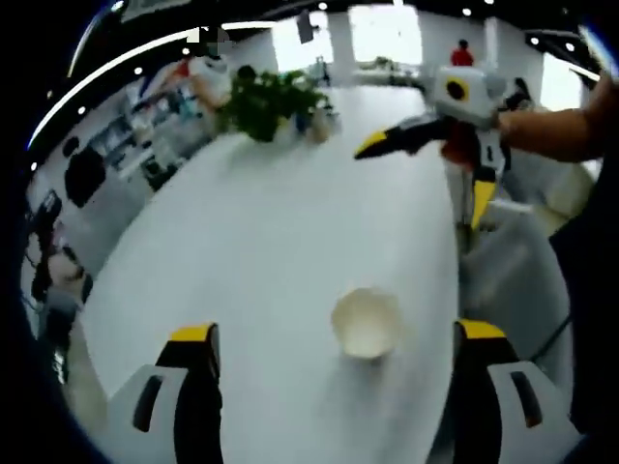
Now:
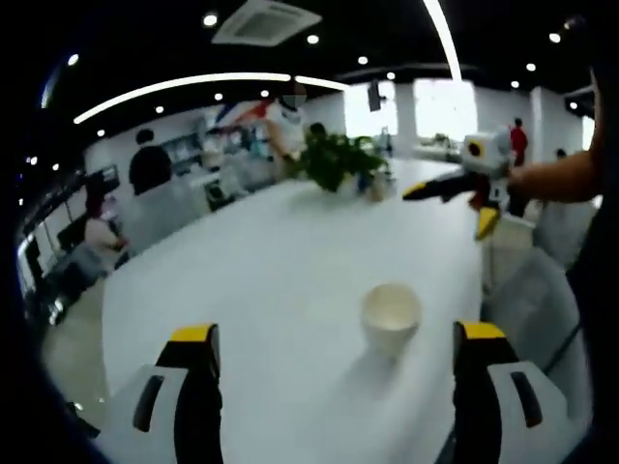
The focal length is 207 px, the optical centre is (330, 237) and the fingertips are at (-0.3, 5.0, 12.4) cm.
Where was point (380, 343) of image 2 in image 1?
[360, 360]
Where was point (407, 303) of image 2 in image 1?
[383, 310]
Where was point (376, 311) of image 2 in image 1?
[349, 329]
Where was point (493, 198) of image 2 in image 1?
[487, 163]
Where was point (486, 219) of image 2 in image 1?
[485, 197]
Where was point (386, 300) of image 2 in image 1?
[357, 311]
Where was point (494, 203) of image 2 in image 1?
[490, 171]
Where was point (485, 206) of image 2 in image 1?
[480, 178]
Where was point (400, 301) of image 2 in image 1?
[375, 309]
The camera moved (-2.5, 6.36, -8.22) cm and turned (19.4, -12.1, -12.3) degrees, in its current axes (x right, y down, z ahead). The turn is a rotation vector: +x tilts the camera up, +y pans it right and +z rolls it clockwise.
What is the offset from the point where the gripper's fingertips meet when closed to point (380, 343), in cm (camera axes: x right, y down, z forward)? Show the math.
In image 1: (360, 360)
Lens distortion: large, but it has little effect on this depth
Without the rotation = (360, 360) rotated by (-19.4, 12.1, 12.3) degrees = (378, 507)
Disparity in y = 507 − 343 = 164 px
Pixels from centre = 507 − 237 = 270 px
Depth = (focal length × move down − pixels from centre × move ahead) ÷ disparity = (207 × 6.36 − 270 × (-8.22)) ÷ 164 = (1316.52 − (-2219.4)) ÷ 164 = 3535.92 ÷ 164 = 21.6 cm
Right of the camera ≈ 5.8 cm
Down from the camera ≈ 12.4 cm
From the fingertips = (right, down, depth) − fingertips = (5.8, 12.4, 21.6) − (-0.3, 5.0, 12.4) = (6.1, 7.4, 9.2) cm
Is that point where the fingertips would close? no
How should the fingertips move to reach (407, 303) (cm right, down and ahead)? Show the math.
In image 1: (383, 310)
Lens distortion: small
Without the rotation = (383, 310) rotated by (-19.4, 12.1, 12.3) degrees = (420, 435)
Disparity in y = 435 − 303 = 132 px
Pixels from centre = 435 − 237 = 198 px
Depth = (focal length × move down − pixels from centre × move ahead) ÷ disparity = (207 × 6.36 − 198 × (-8.22)) ÷ 132 = (1316.52 − (-1627.56)) ÷ 132 = 2944.08 ÷ 132 = 22.3 cm
Right of the camera ≈ 9.1 cm
Down from the camera ≈ 7.7 cm
From the fingertips = (right, down, depth) − fingertips = (9.1, 7.7, 22.3) − (-0.3, 5.0, 12.4) = (9.4, 2.7, 9.9) cm
Is that point where the fingertips would close? no
